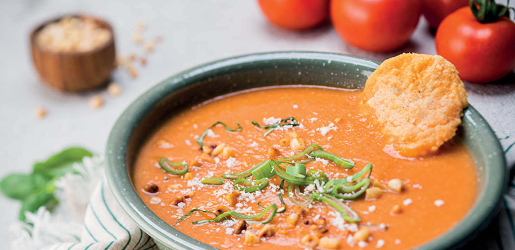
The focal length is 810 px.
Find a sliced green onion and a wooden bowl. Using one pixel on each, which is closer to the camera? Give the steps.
Sliced green onion: pixel (243, 216), depth ≈ 37.4 cm
Wooden bowl: pixel (75, 62), depth ≈ 59.7 cm
Comparison: 37.4 < 59.7
Answer: sliced green onion
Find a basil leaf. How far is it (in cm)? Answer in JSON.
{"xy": [61, 162], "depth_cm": 53.4}
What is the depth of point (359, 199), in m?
0.37
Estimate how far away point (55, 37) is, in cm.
61.9
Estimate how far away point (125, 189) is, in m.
0.38
